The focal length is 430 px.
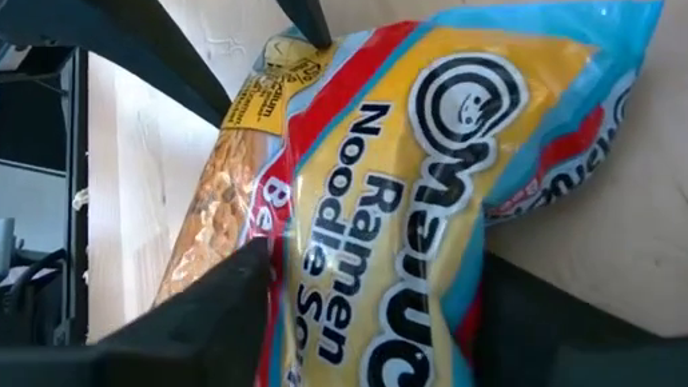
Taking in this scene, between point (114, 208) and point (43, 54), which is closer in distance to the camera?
point (43, 54)

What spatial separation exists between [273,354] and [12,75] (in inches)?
6.24

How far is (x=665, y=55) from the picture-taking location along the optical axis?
95mm

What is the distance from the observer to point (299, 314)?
0.089 meters

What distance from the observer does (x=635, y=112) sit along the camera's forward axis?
0.317ft

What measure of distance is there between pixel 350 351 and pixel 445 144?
4.2cm

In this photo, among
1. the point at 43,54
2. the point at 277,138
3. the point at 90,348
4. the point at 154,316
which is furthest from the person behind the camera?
the point at 43,54

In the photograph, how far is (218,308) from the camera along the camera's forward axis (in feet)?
0.214

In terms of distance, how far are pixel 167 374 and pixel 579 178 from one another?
83 millimetres

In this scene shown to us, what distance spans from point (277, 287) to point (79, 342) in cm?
21.2

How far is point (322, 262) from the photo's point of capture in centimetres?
8.7

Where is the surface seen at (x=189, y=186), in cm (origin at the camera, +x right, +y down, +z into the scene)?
(-7.4, -0.4, 20.2)

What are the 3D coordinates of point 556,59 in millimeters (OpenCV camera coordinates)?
(39, -25, 82)

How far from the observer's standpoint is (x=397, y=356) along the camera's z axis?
0.078m

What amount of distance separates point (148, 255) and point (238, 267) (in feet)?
0.515

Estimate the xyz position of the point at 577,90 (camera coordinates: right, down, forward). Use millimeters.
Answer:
(42, -19, 80)

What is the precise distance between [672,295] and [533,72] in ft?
0.168

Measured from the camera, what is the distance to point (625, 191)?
3.76 inches

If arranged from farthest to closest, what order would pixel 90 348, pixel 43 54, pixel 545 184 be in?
pixel 43 54
pixel 545 184
pixel 90 348

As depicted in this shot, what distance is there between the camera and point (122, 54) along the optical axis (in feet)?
0.443

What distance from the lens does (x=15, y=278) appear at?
24.4 centimetres

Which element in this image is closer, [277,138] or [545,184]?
[545,184]

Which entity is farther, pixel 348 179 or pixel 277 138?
pixel 277 138
